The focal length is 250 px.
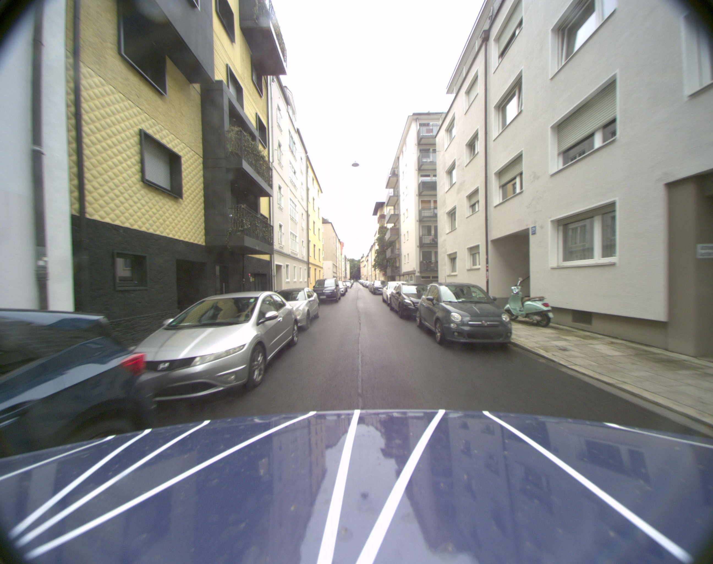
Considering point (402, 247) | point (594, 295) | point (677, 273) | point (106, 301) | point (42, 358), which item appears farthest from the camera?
point (402, 247)

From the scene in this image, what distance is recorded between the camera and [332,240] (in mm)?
57248

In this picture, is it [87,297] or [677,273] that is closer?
[677,273]

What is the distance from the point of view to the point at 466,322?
5.47m

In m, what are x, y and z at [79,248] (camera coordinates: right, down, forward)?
(-5.54, -0.71, 4.97)

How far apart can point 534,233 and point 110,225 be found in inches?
464

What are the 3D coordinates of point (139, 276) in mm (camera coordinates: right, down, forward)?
(-5740, -230, 6585)

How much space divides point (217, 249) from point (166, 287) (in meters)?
2.43

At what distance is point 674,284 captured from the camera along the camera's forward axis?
4636 millimetres

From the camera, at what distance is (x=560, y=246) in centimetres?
747

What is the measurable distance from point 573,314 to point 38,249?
463 inches

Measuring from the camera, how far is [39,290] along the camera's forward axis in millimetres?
4382

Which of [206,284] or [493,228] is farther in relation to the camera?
[493,228]

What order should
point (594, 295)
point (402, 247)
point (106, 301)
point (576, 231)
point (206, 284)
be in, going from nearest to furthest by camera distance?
1. point (106, 301)
2. point (594, 295)
3. point (576, 231)
4. point (206, 284)
5. point (402, 247)

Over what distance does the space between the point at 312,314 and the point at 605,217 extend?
350 inches

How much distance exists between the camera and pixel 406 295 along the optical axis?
1197 centimetres

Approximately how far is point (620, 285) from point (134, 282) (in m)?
11.7

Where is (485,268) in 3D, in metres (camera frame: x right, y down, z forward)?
(5.99, -0.75, 11.77)

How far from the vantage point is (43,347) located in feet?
5.31

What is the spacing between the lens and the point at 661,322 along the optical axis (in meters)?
4.79

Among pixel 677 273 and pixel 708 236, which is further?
pixel 677 273

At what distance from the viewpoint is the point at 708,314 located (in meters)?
4.30

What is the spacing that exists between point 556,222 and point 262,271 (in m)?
13.8
